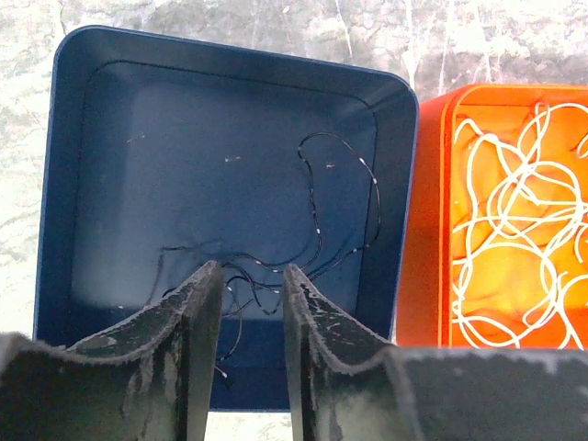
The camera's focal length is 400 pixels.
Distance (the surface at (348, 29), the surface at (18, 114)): 212 millimeters
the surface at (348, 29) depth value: 262 millimeters
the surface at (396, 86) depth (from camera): 214 millimeters
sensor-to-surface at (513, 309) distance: 298 millimeters
